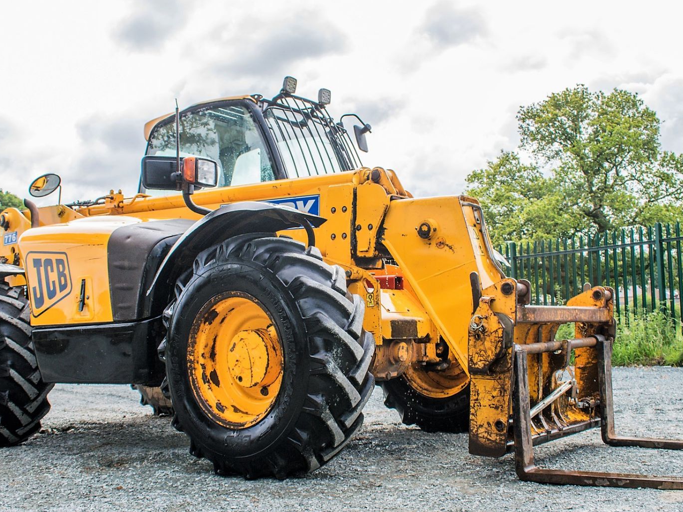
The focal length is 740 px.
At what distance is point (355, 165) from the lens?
251 inches

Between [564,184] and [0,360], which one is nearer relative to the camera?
[0,360]

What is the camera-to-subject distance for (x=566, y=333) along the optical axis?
42.9 feet

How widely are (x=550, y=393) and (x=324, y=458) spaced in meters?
1.64

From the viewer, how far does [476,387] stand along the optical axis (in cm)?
392

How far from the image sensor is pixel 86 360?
4929mm

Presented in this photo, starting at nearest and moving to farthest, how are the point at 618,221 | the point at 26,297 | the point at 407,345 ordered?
the point at 407,345
the point at 26,297
the point at 618,221

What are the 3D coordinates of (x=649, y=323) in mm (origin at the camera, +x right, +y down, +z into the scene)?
(4823, 1065, 11439)

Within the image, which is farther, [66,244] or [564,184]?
[564,184]

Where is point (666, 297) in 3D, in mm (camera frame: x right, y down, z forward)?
(5289, 668, 11860)

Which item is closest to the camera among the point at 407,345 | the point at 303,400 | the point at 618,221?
the point at 303,400

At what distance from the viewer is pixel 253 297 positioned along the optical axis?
3.99m

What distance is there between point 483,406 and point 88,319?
2.68m

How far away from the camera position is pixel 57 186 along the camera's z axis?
6568 millimetres

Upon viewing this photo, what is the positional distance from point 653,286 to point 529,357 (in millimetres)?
8536

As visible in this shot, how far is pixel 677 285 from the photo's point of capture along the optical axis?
1179cm

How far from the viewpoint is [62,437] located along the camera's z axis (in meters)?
6.09

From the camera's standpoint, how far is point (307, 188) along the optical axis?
522cm

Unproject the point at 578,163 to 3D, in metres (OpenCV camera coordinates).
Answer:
(10.29, -4.03, 31.67)

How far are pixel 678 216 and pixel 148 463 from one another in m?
28.0

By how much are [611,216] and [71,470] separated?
1154 inches

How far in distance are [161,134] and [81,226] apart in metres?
1.71
